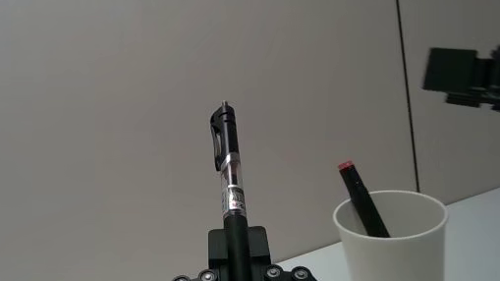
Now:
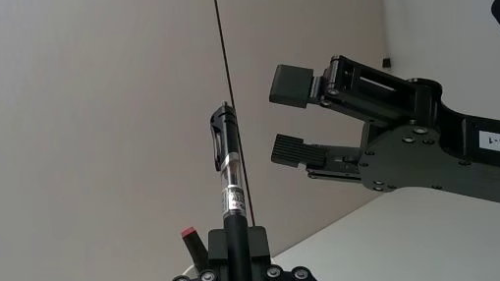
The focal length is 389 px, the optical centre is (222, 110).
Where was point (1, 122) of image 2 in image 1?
[170, 51]
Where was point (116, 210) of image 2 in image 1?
[271, 140]
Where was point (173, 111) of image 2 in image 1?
[331, 43]
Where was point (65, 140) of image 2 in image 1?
[225, 70]
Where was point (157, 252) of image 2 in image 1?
[310, 185]
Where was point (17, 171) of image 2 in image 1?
[184, 97]
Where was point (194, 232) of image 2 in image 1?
[351, 166]
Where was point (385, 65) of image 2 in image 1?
out of view
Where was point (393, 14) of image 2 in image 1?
out of view
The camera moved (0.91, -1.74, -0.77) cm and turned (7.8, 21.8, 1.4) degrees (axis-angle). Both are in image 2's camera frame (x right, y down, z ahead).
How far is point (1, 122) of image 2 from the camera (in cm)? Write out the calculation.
In image 1: (170, 51)
Lens distortion: small
Corrected for the turn = (170, 51) rotated by (-7.8, -21.8, -1.4) degrees = (3, 104)
Shift in y = 104 - 122 = -18 px
Pixels from centre = 104 - 110 = -6 px
Depth = (focal length × move down - pixels from centre × move ahead) / shift = (389 × (-1.74) - (-6) × (-0.77)) / (-18) = (-676.86 - 4.62) / (-18) = -681.48 / (-18) = 37.9 cm
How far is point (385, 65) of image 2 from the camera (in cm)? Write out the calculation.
In image 1: out of view, so can't triangulate
Depth by eye ≈ 79.4 cm
